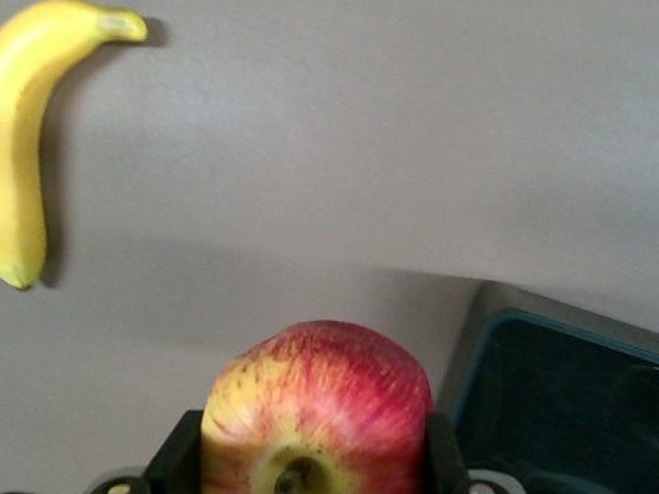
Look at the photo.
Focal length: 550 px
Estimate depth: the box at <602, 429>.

331mm

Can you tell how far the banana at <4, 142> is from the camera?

337mm

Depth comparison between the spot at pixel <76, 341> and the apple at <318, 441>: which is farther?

the spot at pixel <76, 341>

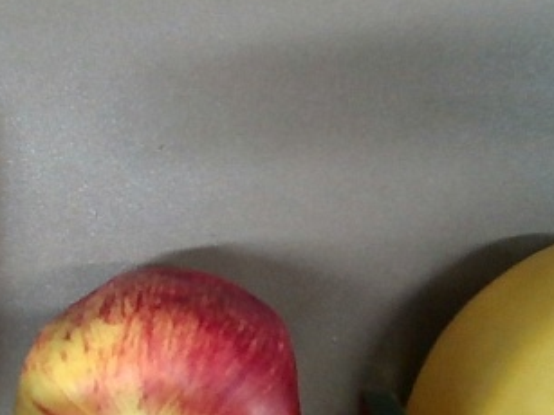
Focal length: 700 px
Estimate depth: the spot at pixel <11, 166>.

196mm

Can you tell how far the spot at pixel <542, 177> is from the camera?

198mm

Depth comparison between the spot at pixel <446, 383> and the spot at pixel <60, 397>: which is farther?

the spot at pixel <446, 383>

